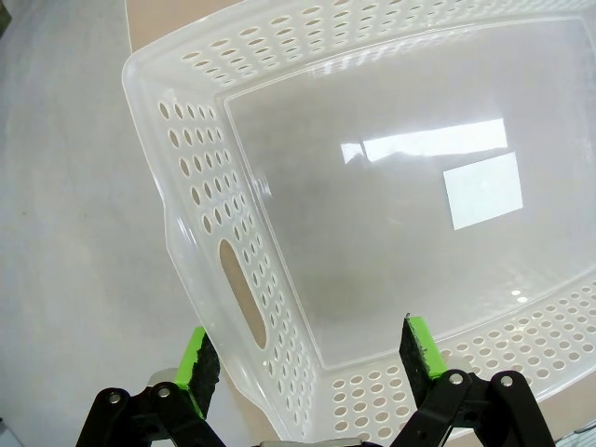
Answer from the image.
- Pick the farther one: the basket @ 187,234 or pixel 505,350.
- pixel 505,350
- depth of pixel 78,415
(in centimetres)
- 145.3 centimetres
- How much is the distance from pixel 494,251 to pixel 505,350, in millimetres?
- 63 millimetres
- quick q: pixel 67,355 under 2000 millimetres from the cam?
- yes
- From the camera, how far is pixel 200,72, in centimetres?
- 12.8 centimetres
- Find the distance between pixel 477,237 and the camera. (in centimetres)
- 18.4 centimetres
